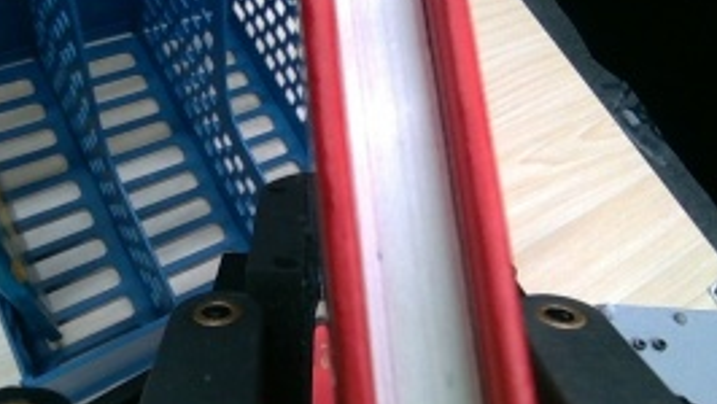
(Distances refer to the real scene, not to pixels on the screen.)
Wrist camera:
What is the Euclidean distance between the spot at pixel (691, 235) and the spot at pixel (17, 4)? Answer in a sentence.
Answer: The segment joining the spot at pixel (691, 235) and the spot at pixel (17, 4) has a length of 0.620 meters.
The spot at pixel (195, 179) from the spot at pixel (588, 232), distance? Answer in a sentence.
Answer: distance from the spot at pixel (195, 179) to the spot at pixel (588, 232) is roughly 0.356 meters
How far away does the spot at pixel (195, 179) sit from the point where this was shot? Answer in a sentence.
Answer: From the viewpoint of this photo, the spot at pixel (195, 179) is 0.441 meters away.
distance from camera to the spot at pixel (691, 235)? Answer in a sentence.
Answer: Relative to the camera, the spot at pixel (691, 235) sits at a depth of 0.595 meters.
Judge whether the spot at pixel (17, 4) lies more than 0.2 meters away from the camera. Return a boolean.
Answer: True
From the camera, how far is the spot at pixel (594, 173)? Answer in a sentence.
Answer: The picture puts the spot at pixel (594, 173) at a depth of 0.588 meters.
